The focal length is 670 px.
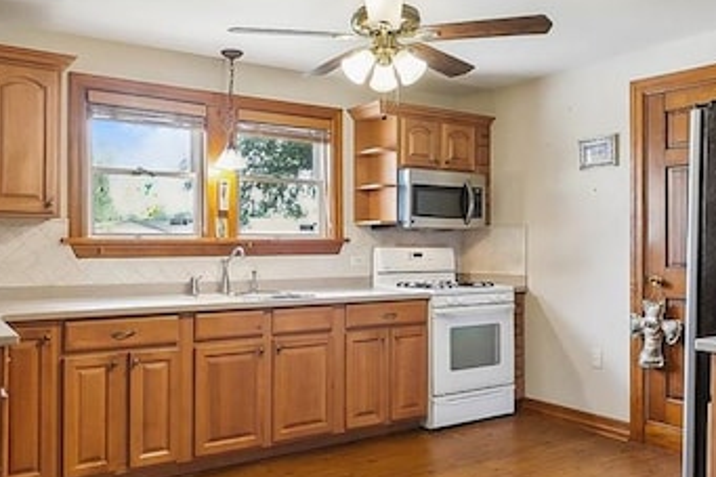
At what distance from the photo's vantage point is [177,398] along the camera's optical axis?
131 inches

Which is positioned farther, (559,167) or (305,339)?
(559,167)

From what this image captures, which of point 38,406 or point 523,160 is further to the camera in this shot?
point 523,160

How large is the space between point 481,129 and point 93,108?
286cm

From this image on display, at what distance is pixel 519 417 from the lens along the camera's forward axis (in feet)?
15.8

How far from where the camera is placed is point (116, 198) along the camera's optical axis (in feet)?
12.6

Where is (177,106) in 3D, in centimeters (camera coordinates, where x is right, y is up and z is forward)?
(-111, 81, 402)

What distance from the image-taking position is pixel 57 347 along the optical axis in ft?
9.72

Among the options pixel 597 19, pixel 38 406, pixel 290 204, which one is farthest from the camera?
pixel 290 204

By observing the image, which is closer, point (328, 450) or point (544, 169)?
point (328, 450)

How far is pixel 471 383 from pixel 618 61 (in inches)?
90.0

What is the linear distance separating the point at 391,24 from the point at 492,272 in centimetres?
287

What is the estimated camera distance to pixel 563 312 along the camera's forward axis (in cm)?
481

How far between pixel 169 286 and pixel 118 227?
0.46 metres

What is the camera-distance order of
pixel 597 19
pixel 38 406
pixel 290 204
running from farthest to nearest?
pixel 290 204, pixel 597 19, pixel 38 406

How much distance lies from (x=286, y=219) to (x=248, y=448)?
1619 millimetres

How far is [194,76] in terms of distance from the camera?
4.12 m

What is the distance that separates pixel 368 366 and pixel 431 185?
140 centimetres

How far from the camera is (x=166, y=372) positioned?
10.8 feet

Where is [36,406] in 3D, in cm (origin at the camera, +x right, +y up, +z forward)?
(-147, -77, 289)

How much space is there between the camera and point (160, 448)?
10.7 ft

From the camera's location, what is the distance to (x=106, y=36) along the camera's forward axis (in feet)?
12.2

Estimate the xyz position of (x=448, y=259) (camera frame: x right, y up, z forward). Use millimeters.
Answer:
(682, -168, 5246)
